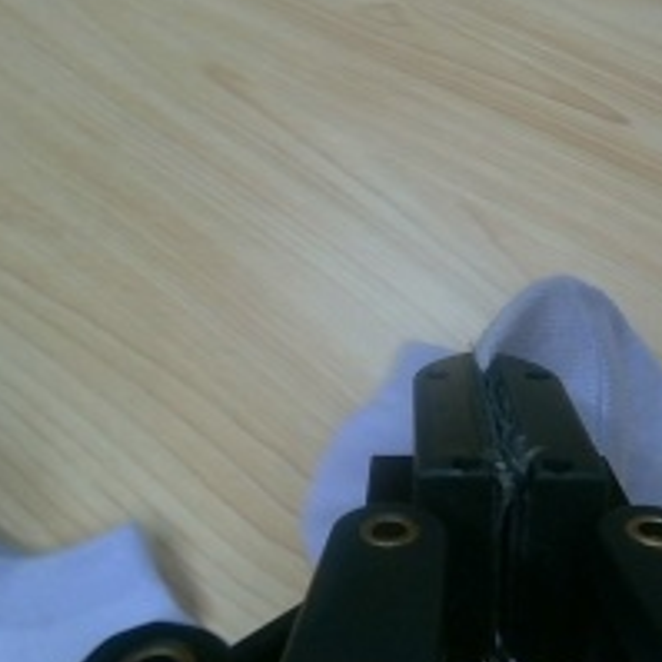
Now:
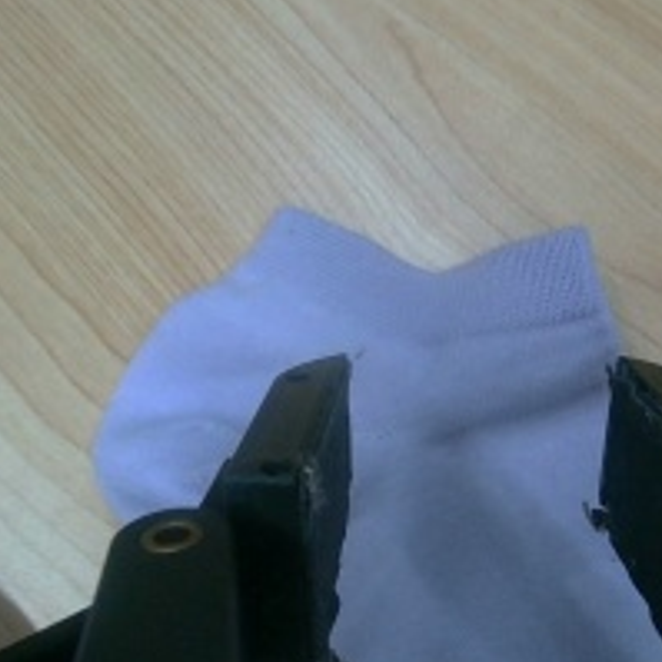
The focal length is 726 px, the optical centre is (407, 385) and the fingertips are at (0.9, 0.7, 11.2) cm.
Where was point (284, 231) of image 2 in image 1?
[413, 359]
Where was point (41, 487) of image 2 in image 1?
[274, 587]
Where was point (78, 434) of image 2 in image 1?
[292, 543]
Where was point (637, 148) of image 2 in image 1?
out of view
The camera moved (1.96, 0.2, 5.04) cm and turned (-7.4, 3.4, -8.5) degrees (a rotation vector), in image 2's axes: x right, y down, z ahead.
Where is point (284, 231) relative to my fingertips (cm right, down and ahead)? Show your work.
Match in image 1: (413, 359)
Lens distortion: small
With the camera's turn undone = (413, 359) rotated by (7.4, -3.4, 8.5) degrees = (381, 262)
Parallax in x = 381 - 284 = 97 px
Pixels from centre = 381 - 407 = -26 px
Depth = (focal length × move right - pixels from centre × move ahead) / parallax = (726 × 1.96 - (-26) × 5.04) / 97 = (1422.96 - (-131.04)) / 97 = 1554 / 97 = 16.0 cm
Right of the camera = (x - centre x) × depth / focal length = (284 - 407) × 16.0 / 726 = -2.7 cm
Down from the camera = (y - centre y) × depth / focal length = (231 - 385) × 16.0 / 726 = -3.4 cm
From the fingertips = (right, down, depth) - fingertips = (-2.7, -3.4, 16.0) - (0.9, 0.7, 11.2) = (-3.6, -4.1, 4.8) cm
Is that point where the fingertips would close? no
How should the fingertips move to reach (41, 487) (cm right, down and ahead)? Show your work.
Match in image 1: (274, 587)
Lens distortion: small
With the camera's turn undone = (274, 587) rotated by (7.4, -3.4, 8.5) degrees = (212, 467)
Parallax in x = 212 - 41 = 171 px
Pixels from centre = 212 - 407 = -195 px
Depth = (focal length × move right - pixels from centre × move ahead) / parallax = (726 × 1.96 - (-195) × 5.04) / 171 = (1422.96 - (-982.8)) / 171 = 2405.76 / 171 = 14.1 cm
Right of the camera = (x - centre x) × depth / focal length = (41 - 407) × 14.1 / 726 = -7.1 cm
Down from the camera = (y - centre y) × depth / focal length = (487 - 385) × 14.1 / 726 = 2.0 cm
From the fingertips = (right, down, depth) - fingertips = (-7.1, 2.0, 14.1) - (0.9, 0.7, 11.2) = (-8.0, 1.3, 2.9) cm
Is that point where the fingertips would close? no
